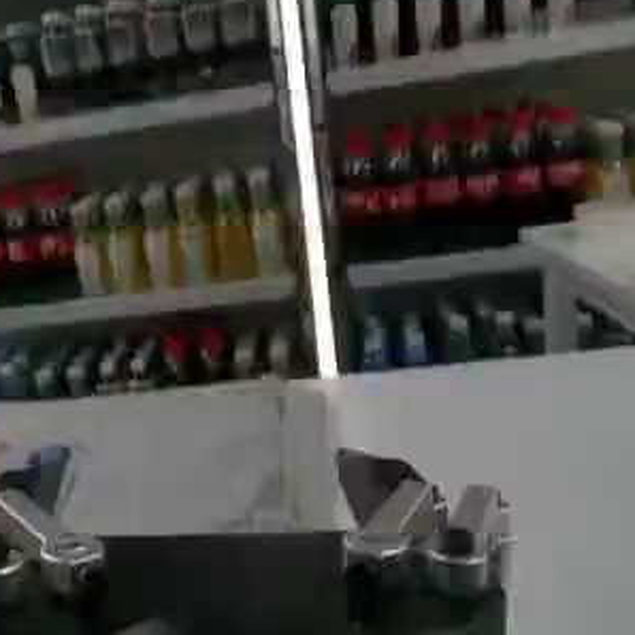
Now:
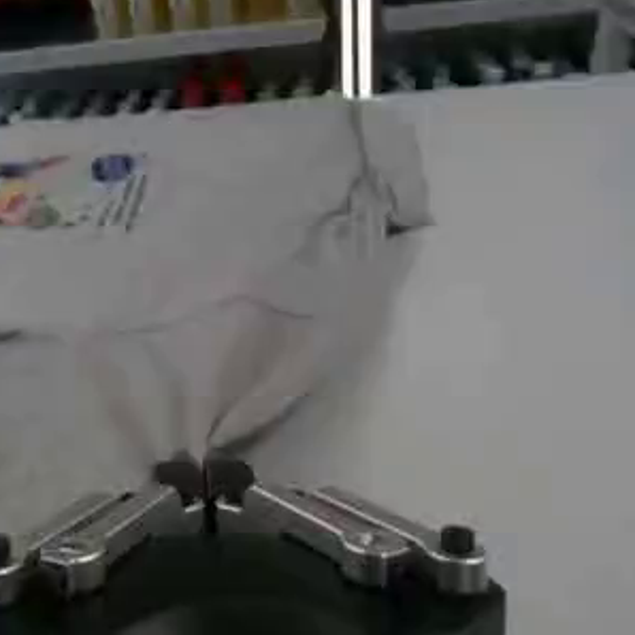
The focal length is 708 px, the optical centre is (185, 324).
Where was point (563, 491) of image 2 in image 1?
out of view
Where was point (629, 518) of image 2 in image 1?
out of view
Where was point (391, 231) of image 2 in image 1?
hidden
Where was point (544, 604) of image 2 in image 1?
out of view
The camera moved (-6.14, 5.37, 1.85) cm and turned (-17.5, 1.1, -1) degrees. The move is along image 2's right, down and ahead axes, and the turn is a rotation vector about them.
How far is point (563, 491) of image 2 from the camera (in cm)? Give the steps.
Match in image 1: out of view, so can't triangulate
Depth: about 23.1 cm
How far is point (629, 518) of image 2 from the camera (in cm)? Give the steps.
Match in image 1: out of view, so can't triangulate
Depth: about 21.9 cm
